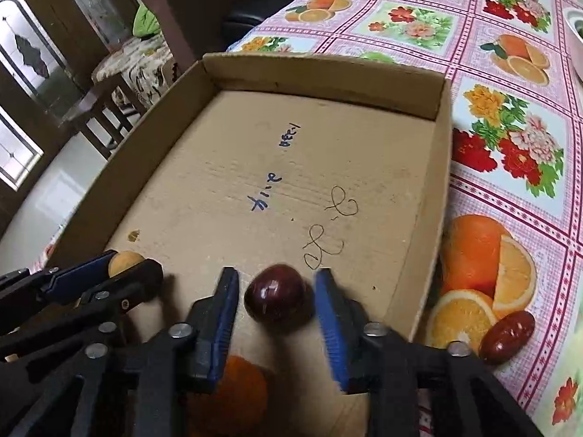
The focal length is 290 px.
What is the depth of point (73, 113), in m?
1.36
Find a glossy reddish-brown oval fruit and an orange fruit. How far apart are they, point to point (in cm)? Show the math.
Glossy reddish-brown oval fruit: pixel (275, 294), depth ≈ 11.1 cm
Orange fruit: pixel (470, 248), depth ≈ 12.4 cm
Difference in the image plane ≈ 10.3 cm
Depth difference = 12.4 - 11.1 = 1.3 cm
Straight-line distance = √(difference in the image plane² + depth difference²) = √(10.3² + 1.3²) = 10.4 cm
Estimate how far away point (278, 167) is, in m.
0.18
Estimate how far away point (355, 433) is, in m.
0.08
